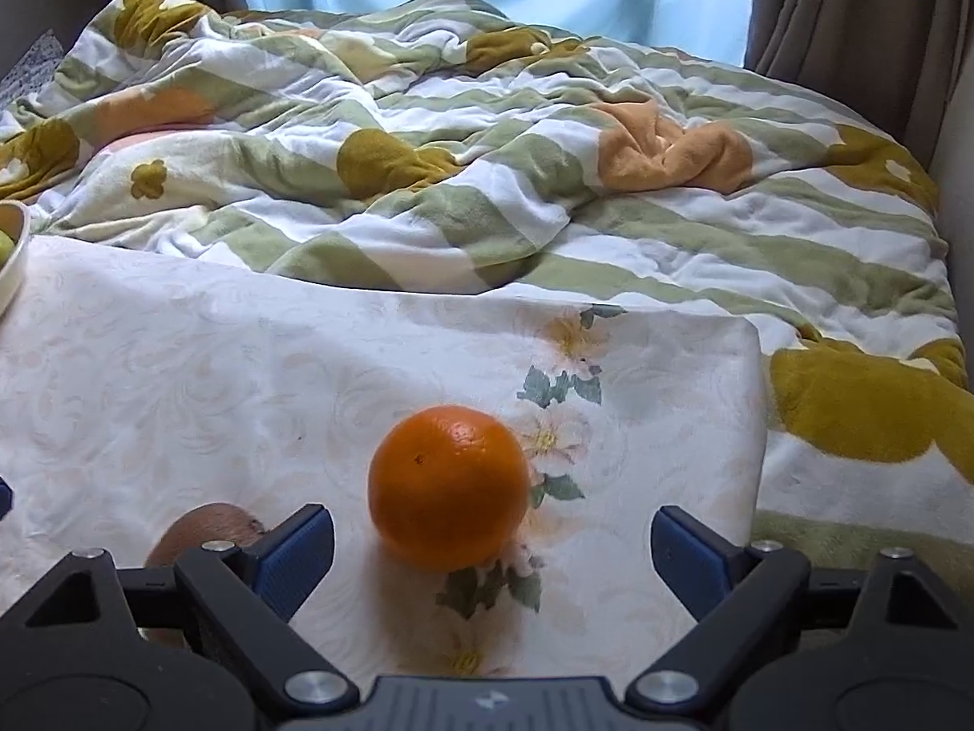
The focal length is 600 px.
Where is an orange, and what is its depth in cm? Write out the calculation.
Position in the image: (448, 485)
Edges: (430, 408), (466, 566)
Apparent size = sqrt((466 - 430)^2 + (566 - 408)^2) = 162 px
Actual size ≈ 5.5 cm
Depth = focal length * actual size / apparent size = 600 * 5.5 / 162 = 20.4 cm
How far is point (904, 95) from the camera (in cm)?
88.9
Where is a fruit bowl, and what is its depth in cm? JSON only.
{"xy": [7, 217], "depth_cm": 35.0}
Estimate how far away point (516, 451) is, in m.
0.197
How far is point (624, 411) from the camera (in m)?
0.251
